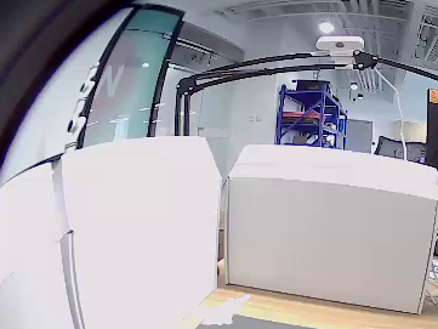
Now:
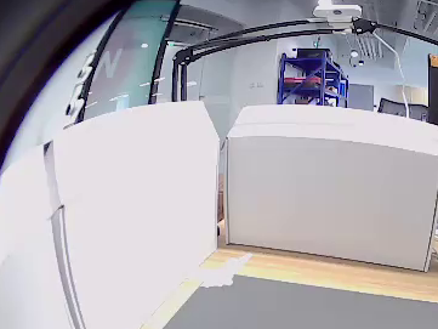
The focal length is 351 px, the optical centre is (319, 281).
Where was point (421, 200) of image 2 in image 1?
[416, 244]
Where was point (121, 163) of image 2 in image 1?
[128, 195]
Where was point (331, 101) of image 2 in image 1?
[330, 138]
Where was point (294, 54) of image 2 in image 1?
[293, 86]
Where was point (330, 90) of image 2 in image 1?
[329, 126]
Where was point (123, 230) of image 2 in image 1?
[128, 262]
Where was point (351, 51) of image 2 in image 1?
[350, 84]
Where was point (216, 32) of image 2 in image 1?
[217, 57]
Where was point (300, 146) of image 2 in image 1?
[299, 189]
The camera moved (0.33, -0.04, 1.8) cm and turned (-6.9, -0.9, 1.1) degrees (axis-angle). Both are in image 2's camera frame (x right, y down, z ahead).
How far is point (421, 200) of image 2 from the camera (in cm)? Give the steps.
Match in image 1: (416, 244)
Lens distortion: too large to triangulate
Depth ≈ 48.0 cm
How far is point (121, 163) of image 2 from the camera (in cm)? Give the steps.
Match in image 1: (128, 195)
Lens distortion: too large to triangulate
Depth ≈ 27.6 cm
